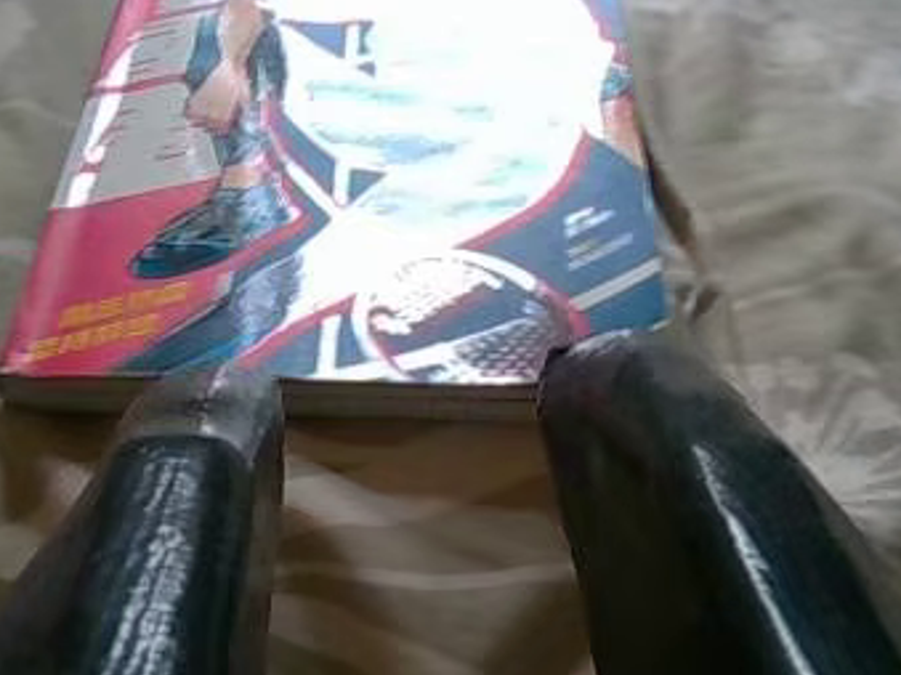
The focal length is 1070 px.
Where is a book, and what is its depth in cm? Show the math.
Pixel: (354, 179)
Opposite edges: (70, 150), (641, 150)
Size in pixels = 641 − 70 = 571 px
Real size ≈ 14.9 cm
Depth = focal length × real size / size in pixels = 1070 × 14.9 / 571 = 27.9 cm
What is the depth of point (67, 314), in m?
0.250
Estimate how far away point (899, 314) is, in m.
0.250
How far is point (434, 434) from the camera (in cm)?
23.6
